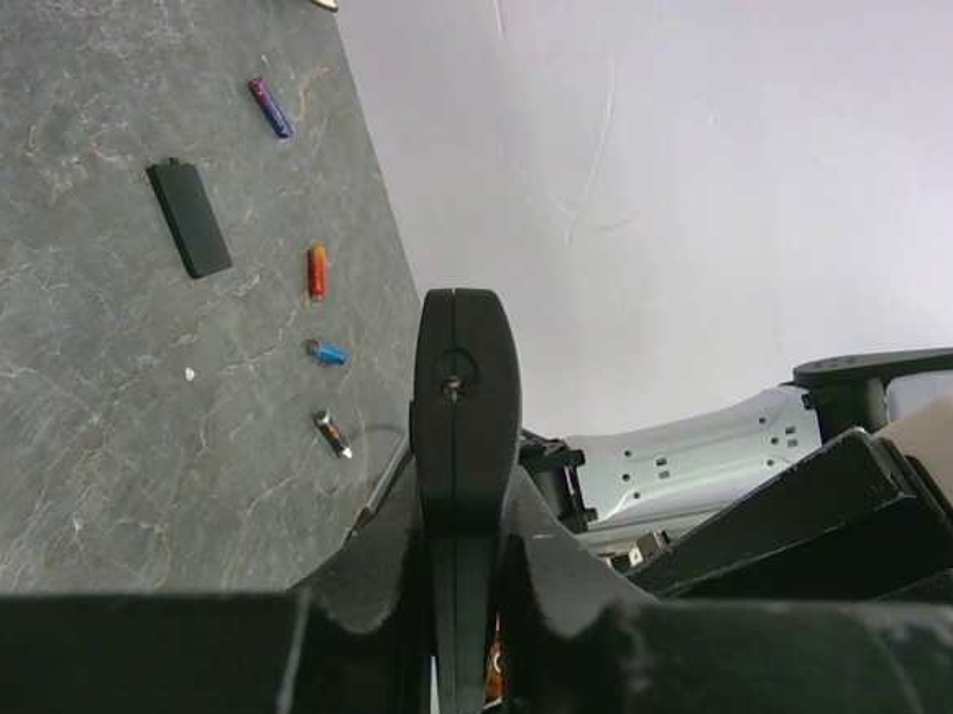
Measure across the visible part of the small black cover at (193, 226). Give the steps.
True span ≈ 5.7 cm
Endpoints: (168, 163), (212, 272)
Span in pixels = sqrt((212 - 168)^2 + (272 - 163)^2) = 118 px
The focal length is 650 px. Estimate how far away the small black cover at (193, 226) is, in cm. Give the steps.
Distance from the camera = focal length * true span / span in pixels = 650 * 5.7 / 118 = 31.4 cm
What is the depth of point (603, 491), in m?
0.495
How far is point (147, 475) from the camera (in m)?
0.266
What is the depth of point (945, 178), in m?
0.709
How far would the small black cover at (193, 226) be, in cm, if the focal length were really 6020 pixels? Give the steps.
Distance from the camera = focal length * true span / span in pixels = 6020 * 5.7 / 118 = 290.8 cm
